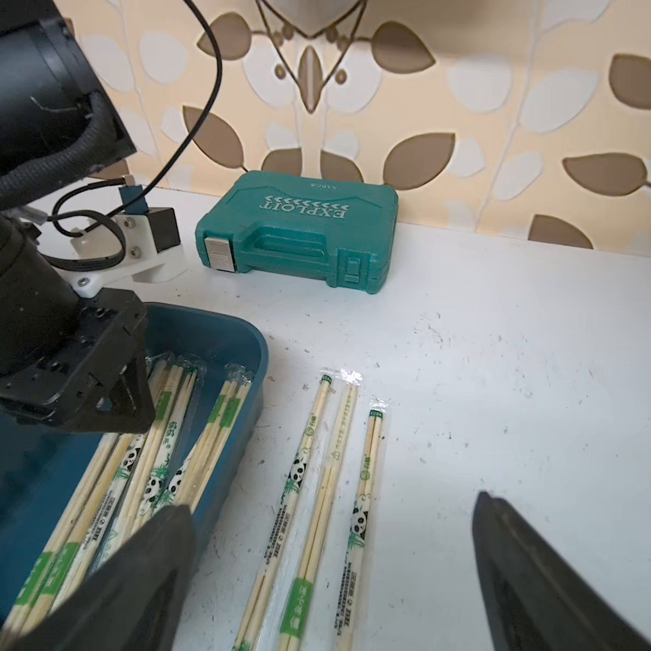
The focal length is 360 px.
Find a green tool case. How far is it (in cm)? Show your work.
Pixel: (287, 224)
Opposite edges: (206, 214), (392, 241)
Apparent span = √((392 − 206)² + (241 − 214)²) = 188 px
Actual span ≈ 24.5 cm
Depth = focal length × actual span ÷ apparent span = 360 × 24.5 ÷ 188 = 46.9 cm
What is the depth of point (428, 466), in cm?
29.9
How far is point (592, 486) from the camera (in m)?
0.290
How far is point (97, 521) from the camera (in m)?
0.257
